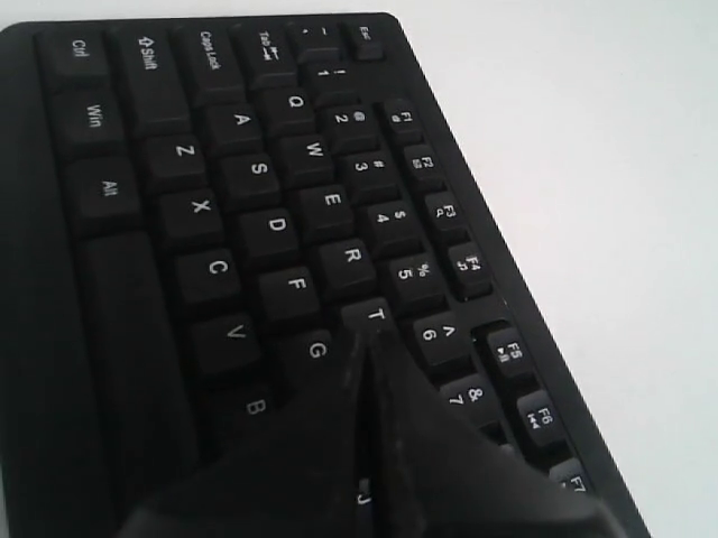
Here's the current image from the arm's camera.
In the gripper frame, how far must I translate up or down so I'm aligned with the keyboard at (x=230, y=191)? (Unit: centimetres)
up by 3.4
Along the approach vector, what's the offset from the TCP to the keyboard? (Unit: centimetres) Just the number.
5.1
